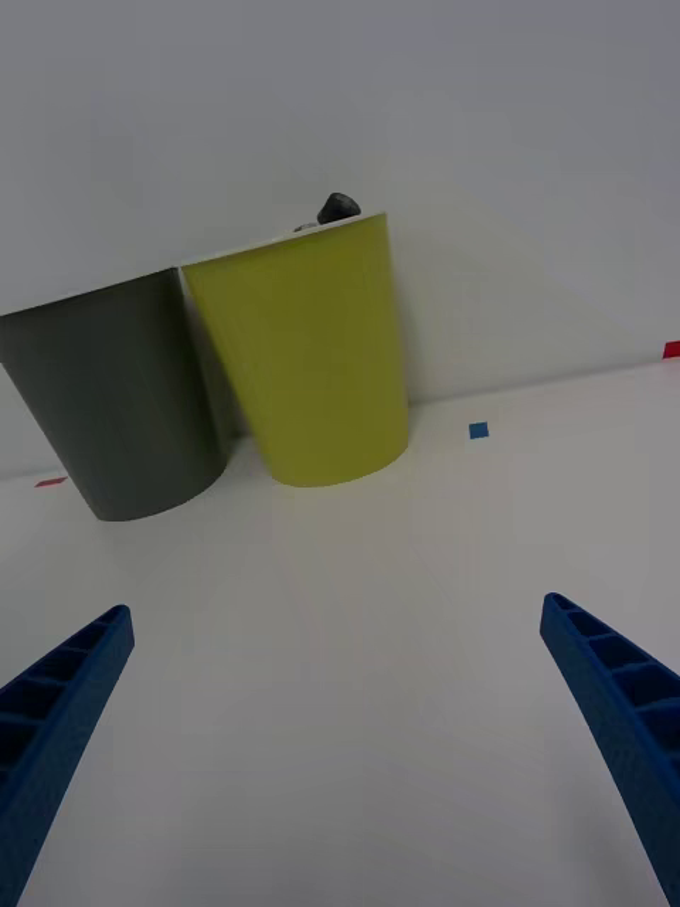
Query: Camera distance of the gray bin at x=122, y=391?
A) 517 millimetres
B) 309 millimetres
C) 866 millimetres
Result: A
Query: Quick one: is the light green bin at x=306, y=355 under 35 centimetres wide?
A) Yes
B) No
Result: A
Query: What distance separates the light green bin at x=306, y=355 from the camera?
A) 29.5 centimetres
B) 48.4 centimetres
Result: B
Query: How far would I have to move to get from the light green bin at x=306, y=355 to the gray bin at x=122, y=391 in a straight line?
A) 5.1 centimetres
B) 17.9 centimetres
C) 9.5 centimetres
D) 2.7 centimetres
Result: B
